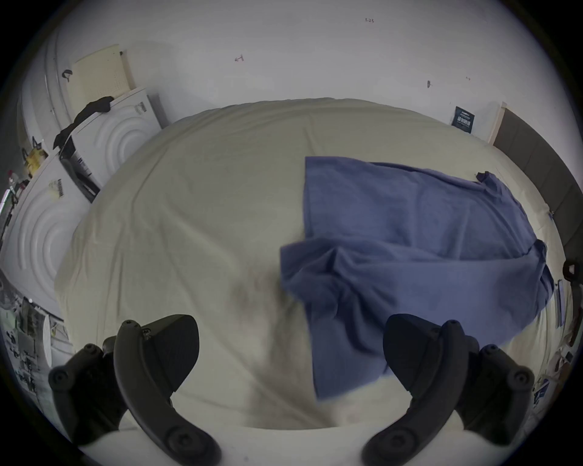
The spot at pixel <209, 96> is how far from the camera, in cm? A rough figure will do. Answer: about 76 cm
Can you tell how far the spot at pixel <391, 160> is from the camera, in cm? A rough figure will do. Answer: about 27 cm
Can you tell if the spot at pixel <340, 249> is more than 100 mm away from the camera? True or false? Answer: true
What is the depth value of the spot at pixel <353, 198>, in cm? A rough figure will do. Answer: about 22 cm
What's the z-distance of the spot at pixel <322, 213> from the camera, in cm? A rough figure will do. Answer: about 21 cm
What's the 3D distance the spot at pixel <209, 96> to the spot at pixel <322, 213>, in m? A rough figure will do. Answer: about 1.11 m
